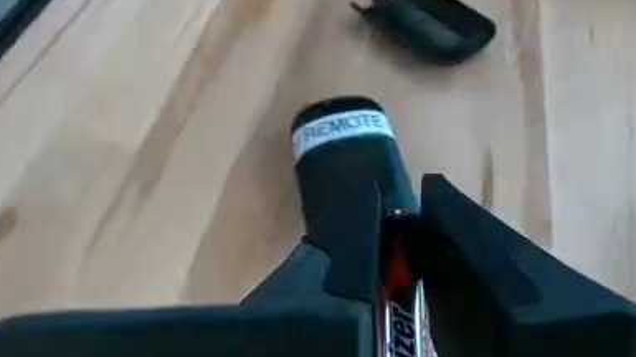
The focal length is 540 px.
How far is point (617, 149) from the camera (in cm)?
23.0
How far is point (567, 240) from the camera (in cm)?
20.3
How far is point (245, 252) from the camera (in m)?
0.201
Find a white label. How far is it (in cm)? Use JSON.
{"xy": [360, 123], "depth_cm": 21.3}
